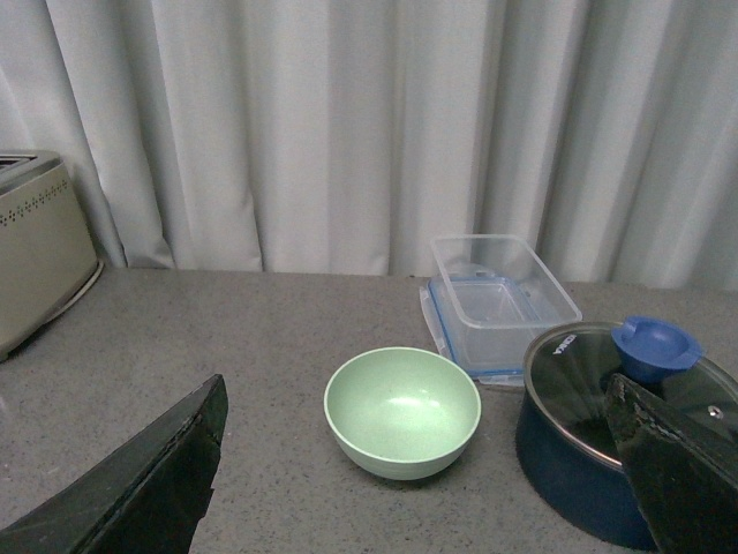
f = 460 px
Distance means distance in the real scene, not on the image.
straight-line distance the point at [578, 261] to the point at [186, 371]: 22.2 in.
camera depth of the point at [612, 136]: 23.1 in.
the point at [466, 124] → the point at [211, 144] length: 12.8 in.
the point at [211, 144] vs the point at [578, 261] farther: The point at [578, 261].
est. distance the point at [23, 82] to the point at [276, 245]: 14.6 in.
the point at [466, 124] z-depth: 22.8 in.
